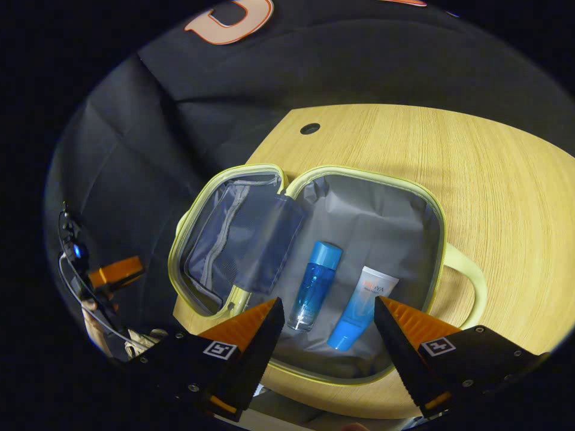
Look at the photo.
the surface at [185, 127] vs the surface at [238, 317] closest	surface at [238, 317]
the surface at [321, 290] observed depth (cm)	21.6
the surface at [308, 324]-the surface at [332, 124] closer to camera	surface at [308, 324]
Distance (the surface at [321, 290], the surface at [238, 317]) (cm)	12.9
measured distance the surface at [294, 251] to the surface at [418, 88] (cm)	48.3
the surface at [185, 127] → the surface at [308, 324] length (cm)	76.2
